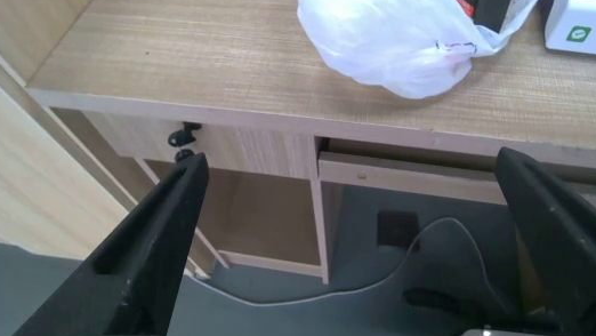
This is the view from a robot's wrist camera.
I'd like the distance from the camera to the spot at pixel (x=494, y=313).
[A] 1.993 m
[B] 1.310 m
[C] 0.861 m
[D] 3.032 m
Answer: C
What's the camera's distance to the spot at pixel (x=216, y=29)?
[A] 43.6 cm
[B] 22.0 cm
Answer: A
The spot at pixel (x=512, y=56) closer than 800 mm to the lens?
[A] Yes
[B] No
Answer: A
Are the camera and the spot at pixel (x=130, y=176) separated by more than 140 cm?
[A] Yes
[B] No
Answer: B
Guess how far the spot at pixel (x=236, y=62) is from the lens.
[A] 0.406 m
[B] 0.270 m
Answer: A
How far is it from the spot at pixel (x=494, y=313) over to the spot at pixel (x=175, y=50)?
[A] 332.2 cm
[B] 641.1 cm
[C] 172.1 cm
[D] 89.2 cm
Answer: D
